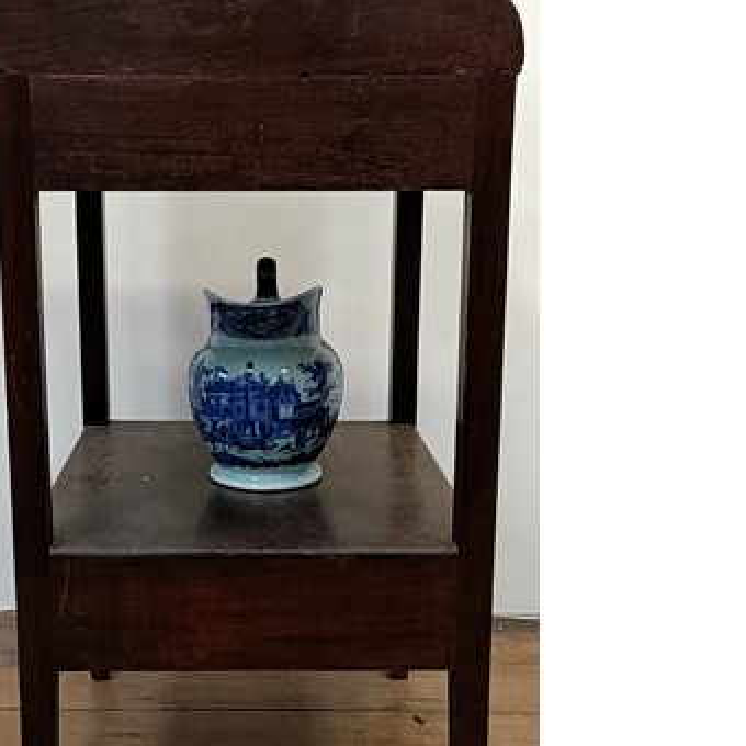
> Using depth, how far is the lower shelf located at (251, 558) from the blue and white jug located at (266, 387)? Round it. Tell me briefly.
Around 0.2m, point to point.
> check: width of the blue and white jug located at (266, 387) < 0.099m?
no
